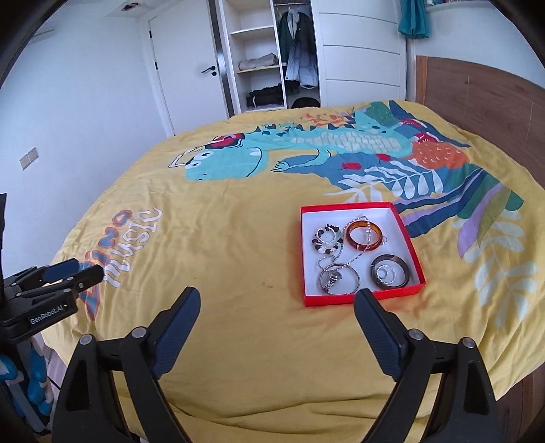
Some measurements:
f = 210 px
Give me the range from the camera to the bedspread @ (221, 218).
0.499m
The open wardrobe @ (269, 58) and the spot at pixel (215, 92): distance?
0.696m
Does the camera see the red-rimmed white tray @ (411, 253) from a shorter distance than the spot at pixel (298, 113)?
yes
